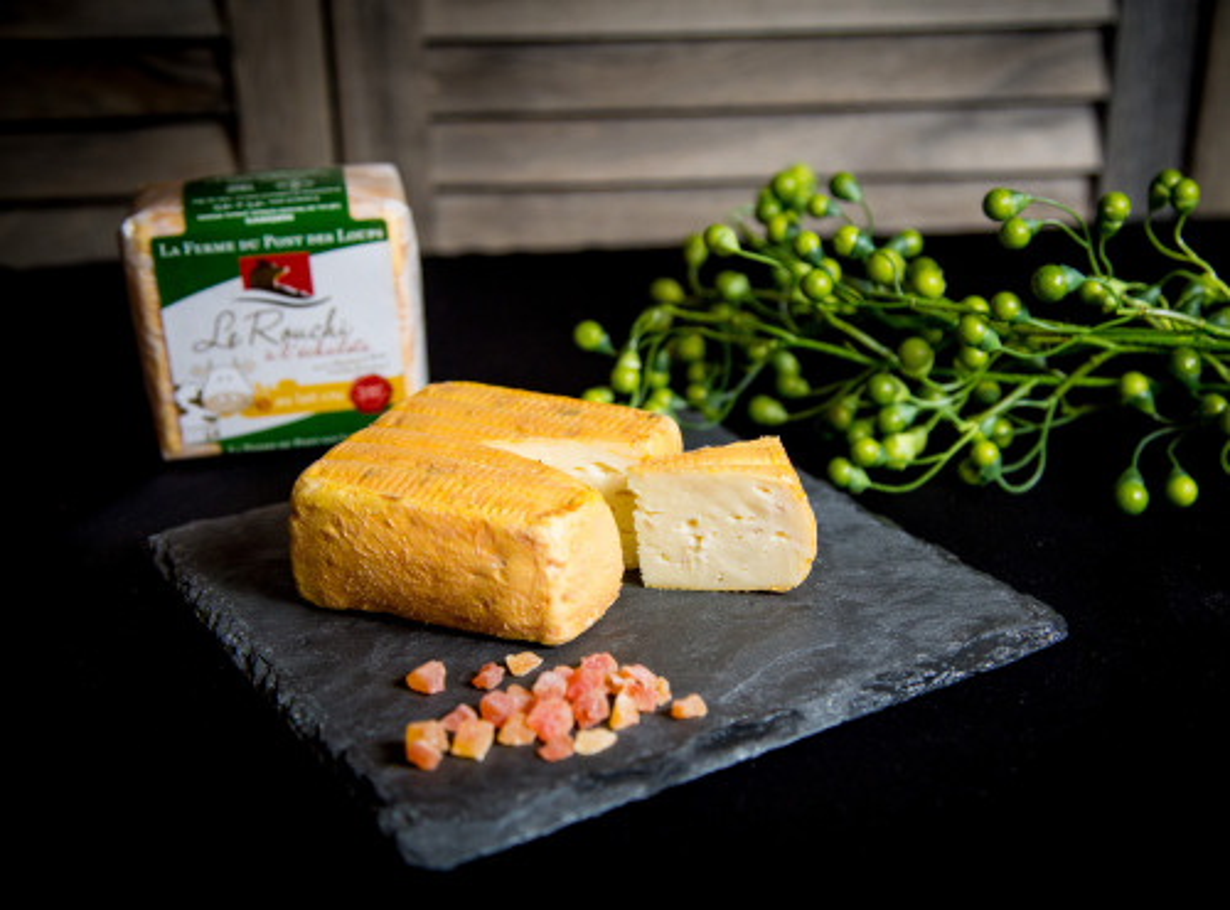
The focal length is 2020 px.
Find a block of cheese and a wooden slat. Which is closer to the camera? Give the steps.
Block of cheese: pixel (468, 512), depth ≈ 59.2 cm
Wooden slat: pixel (768, 75), depth ≈ 111.4 cm
Compare the depths: 59.2 < 111.4
Closer to the camera: block of cheese
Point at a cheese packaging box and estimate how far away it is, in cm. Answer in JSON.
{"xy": [274, 306], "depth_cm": 72.5}
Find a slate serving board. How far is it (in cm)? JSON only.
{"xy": [690, 640], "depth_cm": 60.1}
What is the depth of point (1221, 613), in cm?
61.5
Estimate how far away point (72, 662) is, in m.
0.600
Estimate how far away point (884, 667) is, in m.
0.584
